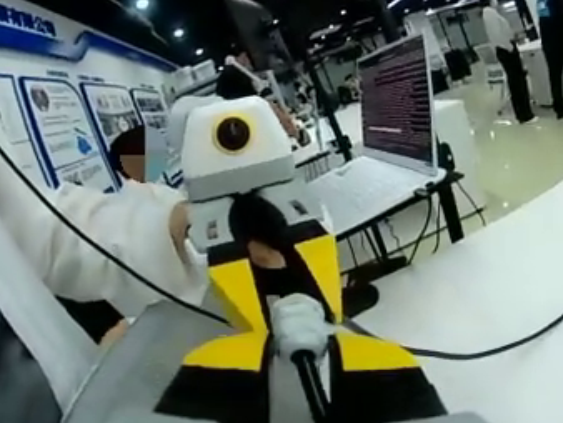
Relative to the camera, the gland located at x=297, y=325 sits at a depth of 12.2 cm.
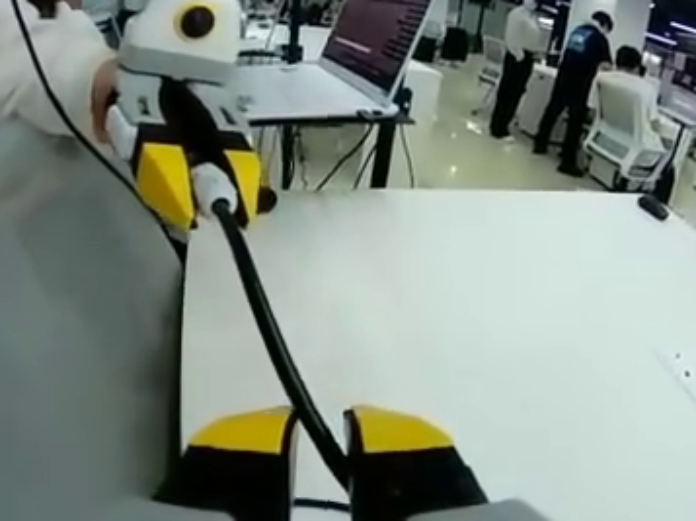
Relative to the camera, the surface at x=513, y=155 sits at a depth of 340.7 cm.
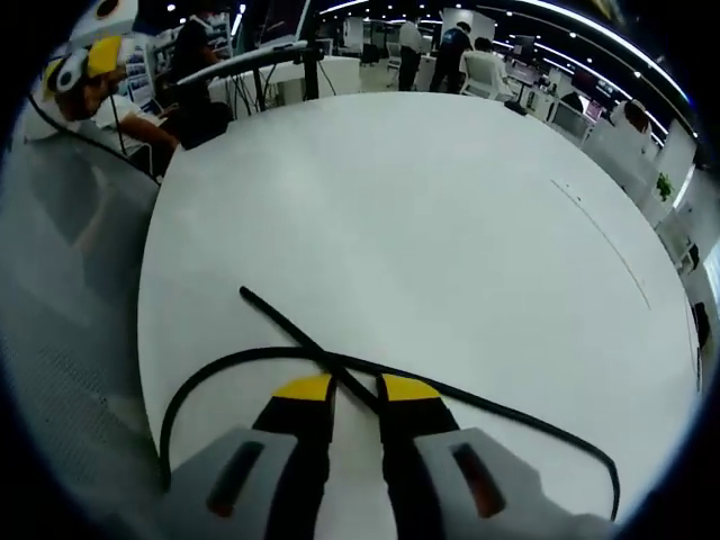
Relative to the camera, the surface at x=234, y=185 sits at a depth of 23.2 cm.
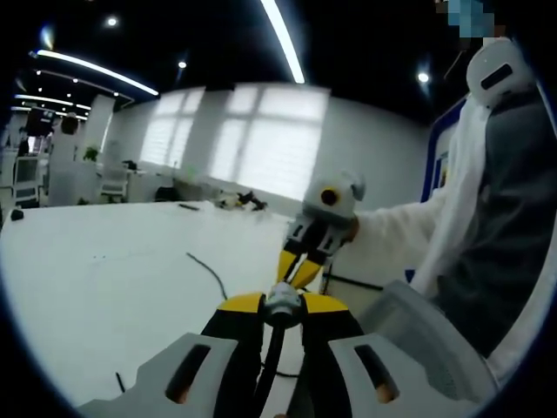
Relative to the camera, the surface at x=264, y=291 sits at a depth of 52.1 cm.
